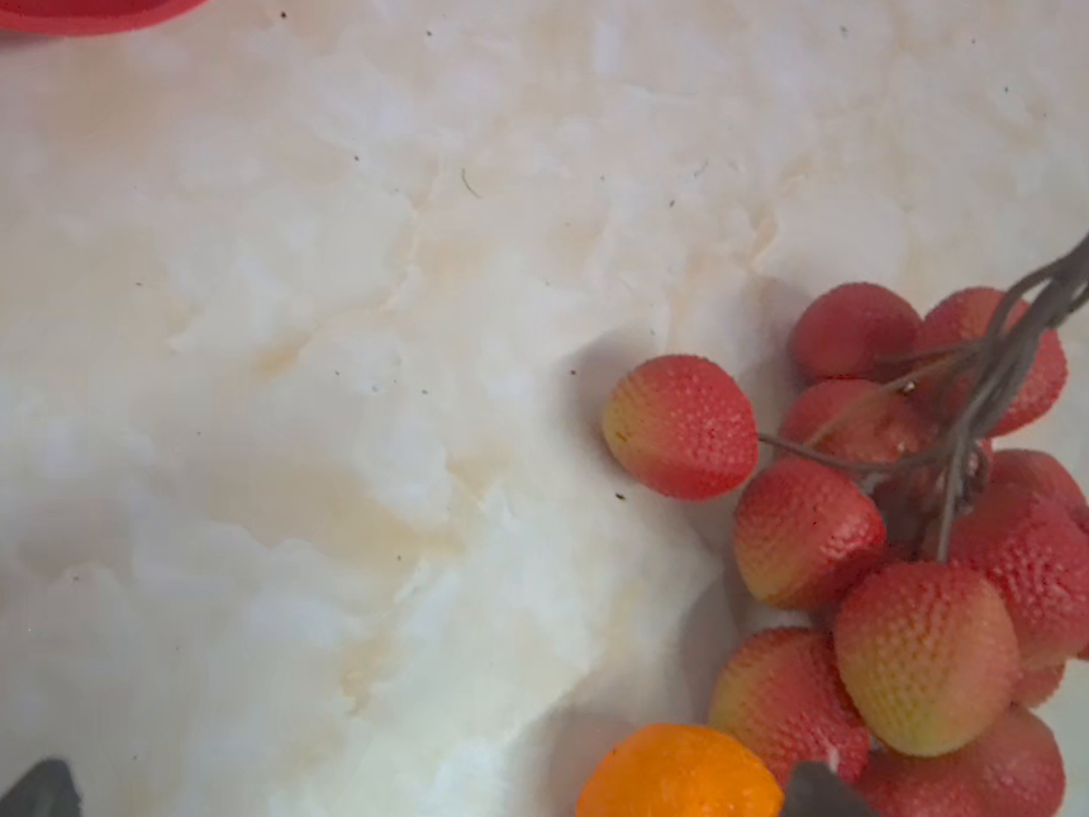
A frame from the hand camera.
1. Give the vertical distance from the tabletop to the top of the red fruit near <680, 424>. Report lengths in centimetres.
It reaches 3.6 centimeters.
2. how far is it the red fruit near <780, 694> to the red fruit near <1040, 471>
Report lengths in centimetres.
About 12.0 centimeters, straight-line.
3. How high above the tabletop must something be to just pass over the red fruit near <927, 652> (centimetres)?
It reaches 7.1 centimeters.
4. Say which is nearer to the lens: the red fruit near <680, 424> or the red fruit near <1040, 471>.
Pretty sure it's the red fruit near <680, 424>.
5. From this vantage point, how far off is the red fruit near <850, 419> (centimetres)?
The red fruit near <850, 419> sits about 24.0 centimeters away.
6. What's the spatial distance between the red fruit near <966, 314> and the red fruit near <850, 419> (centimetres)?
~4.0 centimeters
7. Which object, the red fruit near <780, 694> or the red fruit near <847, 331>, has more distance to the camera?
My answer is the red fruit near <847, 331>.
